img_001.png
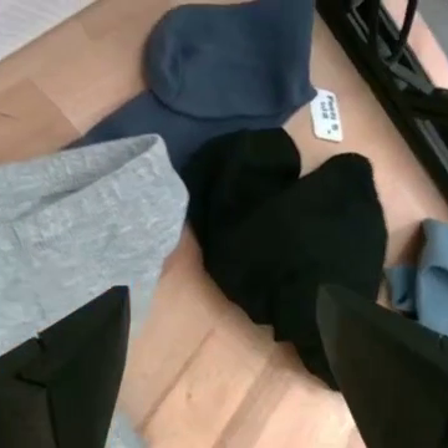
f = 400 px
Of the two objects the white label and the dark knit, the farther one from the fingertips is the white label.
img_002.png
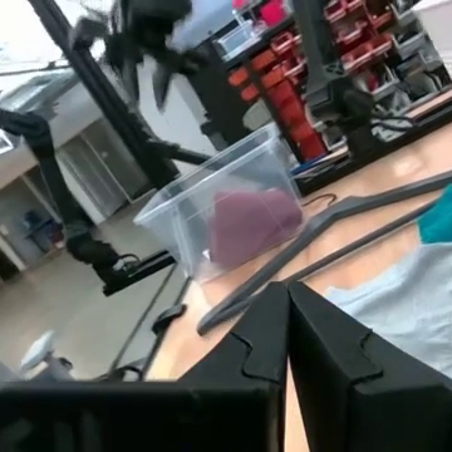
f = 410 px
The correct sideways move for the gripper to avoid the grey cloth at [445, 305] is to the left.
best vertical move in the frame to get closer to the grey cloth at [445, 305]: down
